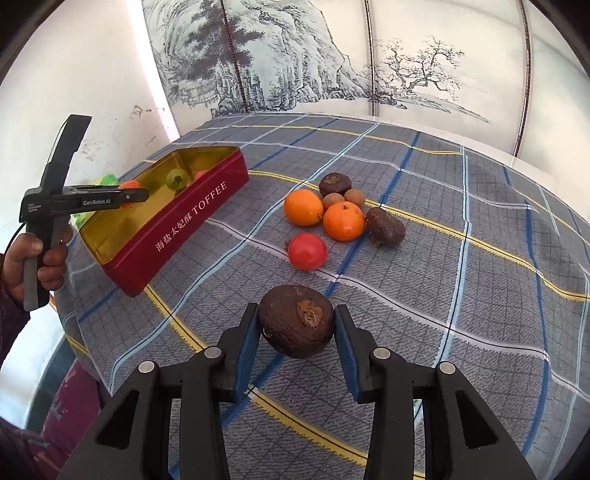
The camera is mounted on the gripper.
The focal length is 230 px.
Who is nearer to the camera, pixel (160, 349) or pixel (393, 76)?
pixel (160, 349)
Check: pixel (218, 136) nearer than 1000 mm to camera? Write 1 for yes and 0 for no.
1
How much distance separates the camera from pixel (345, 82)? Measure in mm.
567 mm
Give me the range from the camera to pixel (318, 335). Measure in mm.
99 mm
Which would the camera see as farther away: pixel (313, 369) or pixel (413, 118)?
pixel (413, 118)
Please estimate how far pixel (393, 76) lies from pixel (318, 335). Measure in mm.
733 mm
Find the real distance, not the image one, between pixel (160, 349) and pixel (218, 136). Measure in mm.
543 mm
